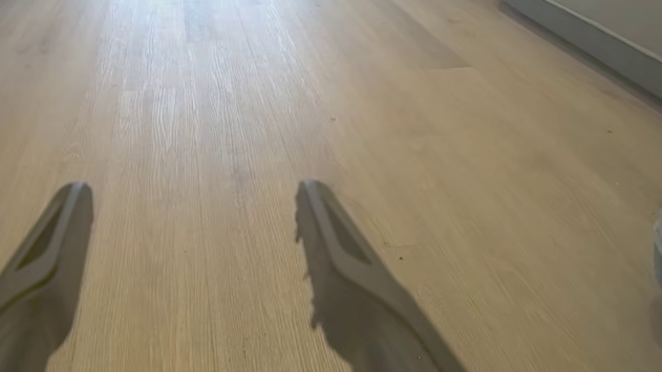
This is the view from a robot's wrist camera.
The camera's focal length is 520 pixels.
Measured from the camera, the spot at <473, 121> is 123.1 cm away.
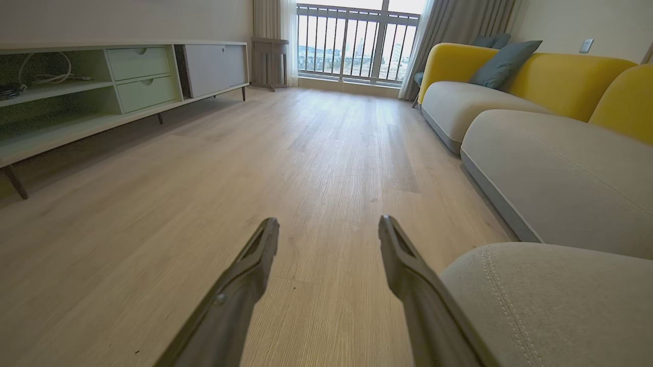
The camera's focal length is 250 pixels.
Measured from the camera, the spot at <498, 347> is 24.0 cm away.
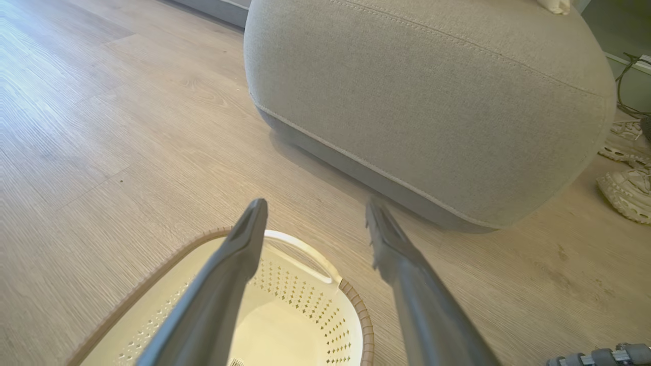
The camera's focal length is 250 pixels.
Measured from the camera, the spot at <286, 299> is 37.5 cm away.
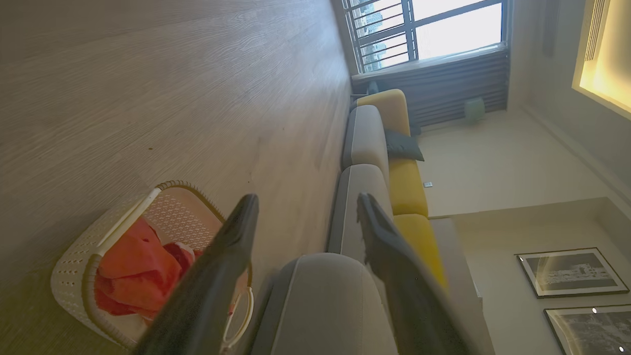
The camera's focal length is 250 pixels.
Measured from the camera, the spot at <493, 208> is 247.9 cm away.
